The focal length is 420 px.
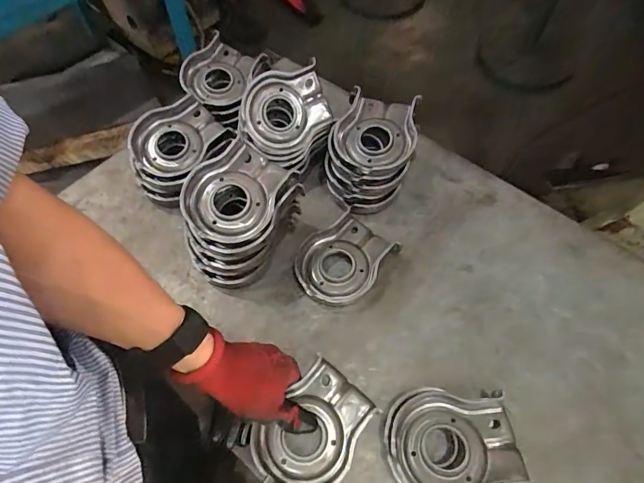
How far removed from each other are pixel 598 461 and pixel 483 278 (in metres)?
0.23

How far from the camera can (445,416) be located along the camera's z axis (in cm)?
43.5

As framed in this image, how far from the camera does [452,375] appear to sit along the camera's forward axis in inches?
19.16

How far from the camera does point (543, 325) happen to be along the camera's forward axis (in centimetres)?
51.0

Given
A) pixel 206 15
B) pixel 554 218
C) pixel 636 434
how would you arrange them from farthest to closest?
1. pixel 206 15
2. pixel 554 218
3. pixel 636 434

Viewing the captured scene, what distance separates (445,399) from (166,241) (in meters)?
0.40

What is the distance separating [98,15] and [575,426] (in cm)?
211.6

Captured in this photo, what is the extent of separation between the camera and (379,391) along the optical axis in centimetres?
48.2

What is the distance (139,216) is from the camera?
0.59 metres

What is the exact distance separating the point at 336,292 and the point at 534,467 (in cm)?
28.1

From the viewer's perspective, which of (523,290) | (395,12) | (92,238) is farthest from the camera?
(395,12)

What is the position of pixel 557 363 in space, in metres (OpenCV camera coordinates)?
(0.273, 0.142, 0.487)

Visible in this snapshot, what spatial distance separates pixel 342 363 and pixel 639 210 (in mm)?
458

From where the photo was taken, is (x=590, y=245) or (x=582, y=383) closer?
(x=582, y=383)

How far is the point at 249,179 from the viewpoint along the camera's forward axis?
1.612 ft

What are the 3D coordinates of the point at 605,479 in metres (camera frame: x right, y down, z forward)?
(0.291, 0.244, 0.430)

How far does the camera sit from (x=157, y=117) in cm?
59.7

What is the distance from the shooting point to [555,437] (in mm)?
452

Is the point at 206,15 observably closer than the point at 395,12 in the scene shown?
Yes

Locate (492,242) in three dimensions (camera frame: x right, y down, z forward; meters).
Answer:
(0.230, 0.001, 0.566)

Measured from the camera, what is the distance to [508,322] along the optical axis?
0.51 m

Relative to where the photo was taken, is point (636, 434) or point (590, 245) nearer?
point (636, 434)

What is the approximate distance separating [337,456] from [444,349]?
0.576 feet
